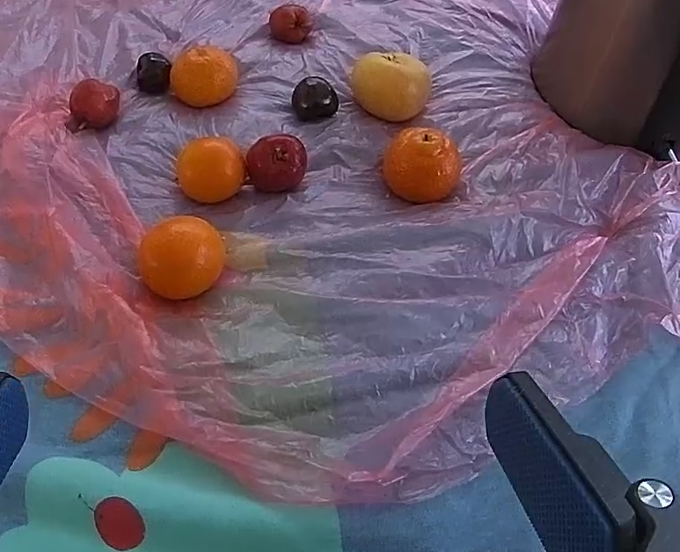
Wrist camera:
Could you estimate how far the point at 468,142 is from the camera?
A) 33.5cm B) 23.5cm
A
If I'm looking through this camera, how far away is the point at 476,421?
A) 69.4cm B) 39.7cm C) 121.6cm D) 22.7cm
D
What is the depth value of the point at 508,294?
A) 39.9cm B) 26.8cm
B
